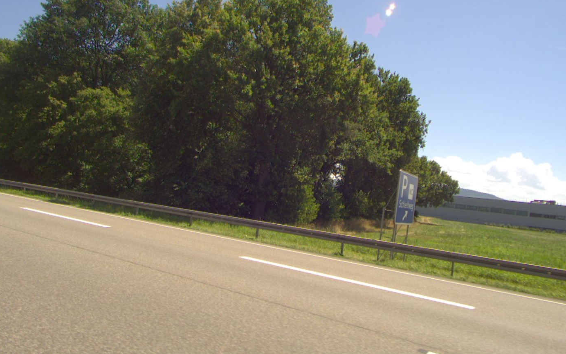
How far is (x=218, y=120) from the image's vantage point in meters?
30.3

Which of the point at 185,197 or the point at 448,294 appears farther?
the point at 185,197

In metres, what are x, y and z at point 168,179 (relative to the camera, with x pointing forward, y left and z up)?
(29.60, 8.38, -0.19)

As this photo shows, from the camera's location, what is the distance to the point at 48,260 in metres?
7.29

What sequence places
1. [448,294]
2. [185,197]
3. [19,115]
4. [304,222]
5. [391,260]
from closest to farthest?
[448,294] < [391,260] < [185,197] < [304,222] < [19,115]

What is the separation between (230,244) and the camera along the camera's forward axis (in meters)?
14.3

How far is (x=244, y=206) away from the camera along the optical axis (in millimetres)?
29912

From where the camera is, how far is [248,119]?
3537 cm

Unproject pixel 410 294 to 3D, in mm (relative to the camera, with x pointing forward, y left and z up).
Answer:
(9058, -2916, -2584)

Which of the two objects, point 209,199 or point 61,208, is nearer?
point 61,208

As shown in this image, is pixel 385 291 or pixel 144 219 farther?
pixel 144 219

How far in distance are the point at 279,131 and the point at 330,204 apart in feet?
43.4

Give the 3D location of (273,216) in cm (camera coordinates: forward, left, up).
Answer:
(3019, 73, -287)

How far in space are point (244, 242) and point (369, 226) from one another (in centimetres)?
4419

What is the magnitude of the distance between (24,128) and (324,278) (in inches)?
1700

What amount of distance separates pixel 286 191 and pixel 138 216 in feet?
37.1

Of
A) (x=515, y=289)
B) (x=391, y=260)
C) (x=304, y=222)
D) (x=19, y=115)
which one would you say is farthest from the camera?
(x=19, y=115)

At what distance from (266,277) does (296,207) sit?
901 inches

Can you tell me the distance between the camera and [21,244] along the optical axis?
8.62 meters

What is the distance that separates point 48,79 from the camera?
127 feet

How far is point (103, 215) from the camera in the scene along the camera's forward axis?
64.7 feet

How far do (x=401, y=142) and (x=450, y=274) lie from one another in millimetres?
36362

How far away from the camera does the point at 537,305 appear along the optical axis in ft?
31.1
